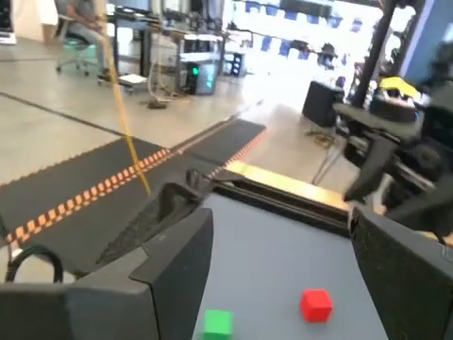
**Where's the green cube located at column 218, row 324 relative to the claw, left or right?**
Left

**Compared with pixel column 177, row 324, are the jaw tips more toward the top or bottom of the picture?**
Top

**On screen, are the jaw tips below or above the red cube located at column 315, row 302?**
Above

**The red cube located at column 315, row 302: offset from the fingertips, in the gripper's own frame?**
7.2 cm to the right, then 23.6 cm down, then 21.6 cm forward

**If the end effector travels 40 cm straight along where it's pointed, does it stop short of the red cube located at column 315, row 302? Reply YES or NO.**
NO

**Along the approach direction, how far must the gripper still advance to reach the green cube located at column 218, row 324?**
About 16.2 cm

